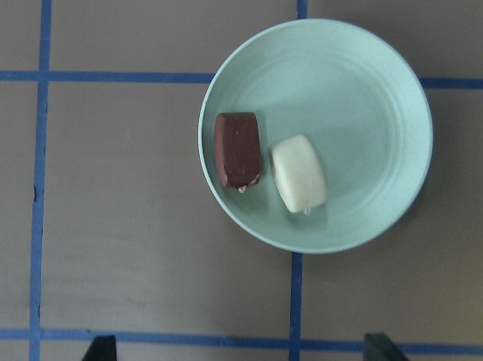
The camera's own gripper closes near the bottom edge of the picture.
**Question:** Give the horizontal offset in the image from the fingertips to the pale green plate at [320, 79]. A rough figure will do. Answer in a sentence.
**Answer:** The off-center distance of the pale green plate at [320, 79] from the gripper centerline is 9 centimetres right.

**Question:** Project the fingertip-to-pale green plate at [320, 79] vector onto the approach axis: how long is it? A rough figure will do. Answer in a sentence.
**Answer:** The approach-axis offset between the TCP and the pale green plate at [320, 79] is 22 centimetres.

